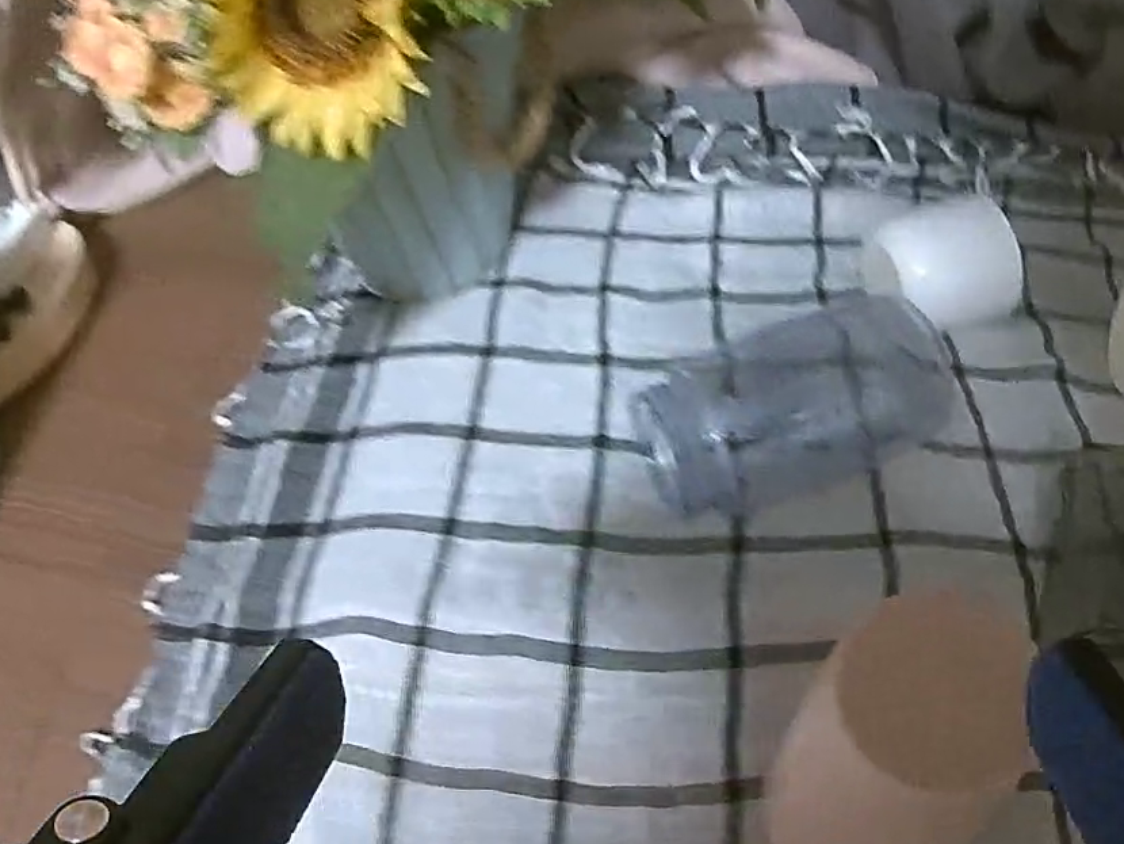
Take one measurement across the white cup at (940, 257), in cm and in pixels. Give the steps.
Physical span ≈ 6.4 cm
Edge pixels: (930, 204), (955, 329)
Span in the image = √((955 − 930)² + (329 − 204)²) = 127 px
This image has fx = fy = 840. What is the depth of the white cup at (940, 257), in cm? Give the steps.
Depth = focal length × physical span / span in the image = 840 × 6.4 / 127 = 42.3 cm
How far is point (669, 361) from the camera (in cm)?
41.2
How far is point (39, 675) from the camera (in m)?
0.29
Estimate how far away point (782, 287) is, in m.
0.45
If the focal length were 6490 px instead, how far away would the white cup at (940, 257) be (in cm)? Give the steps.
Depth = focal length × physical span / span in the image = 6490 × 6.4 / 127 = 327.1 cm
